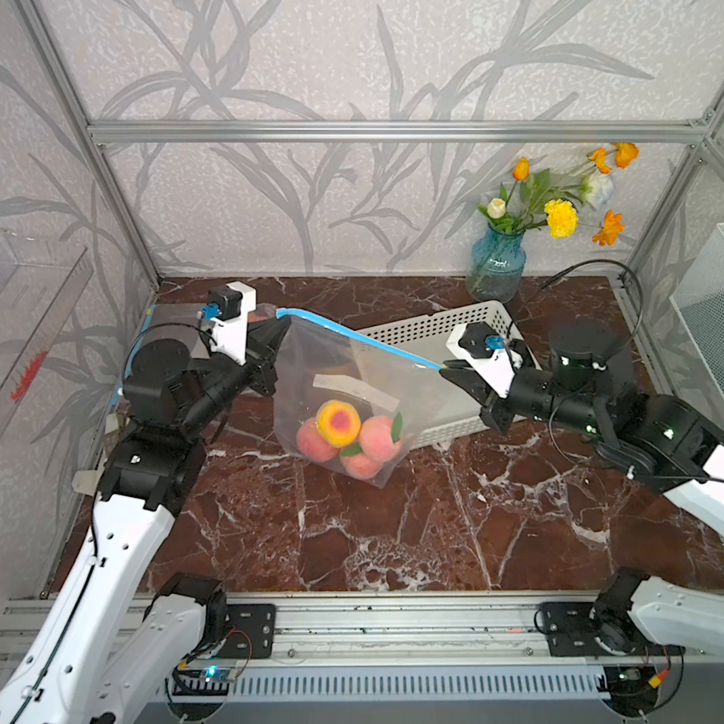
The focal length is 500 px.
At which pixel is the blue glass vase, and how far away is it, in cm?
(499, 260), 110.9 cm
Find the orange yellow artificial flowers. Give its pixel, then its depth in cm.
(551, 203), 95.0 cm
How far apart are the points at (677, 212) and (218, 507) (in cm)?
111.4
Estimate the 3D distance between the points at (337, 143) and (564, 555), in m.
0.86
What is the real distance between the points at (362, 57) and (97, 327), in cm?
74.4
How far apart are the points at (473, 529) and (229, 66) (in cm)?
92.0
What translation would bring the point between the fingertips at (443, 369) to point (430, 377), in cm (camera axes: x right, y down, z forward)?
-1.7, 1.1, 0.4
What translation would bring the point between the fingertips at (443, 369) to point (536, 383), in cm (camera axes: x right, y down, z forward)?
8.7, 0.5, -10.2
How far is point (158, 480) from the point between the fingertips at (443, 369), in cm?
35.5
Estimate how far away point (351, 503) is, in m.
0.88
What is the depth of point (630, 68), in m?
0.90
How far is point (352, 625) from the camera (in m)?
0.77
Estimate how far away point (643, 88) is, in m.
0.93
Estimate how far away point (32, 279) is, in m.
0.84
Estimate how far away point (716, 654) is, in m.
0.55
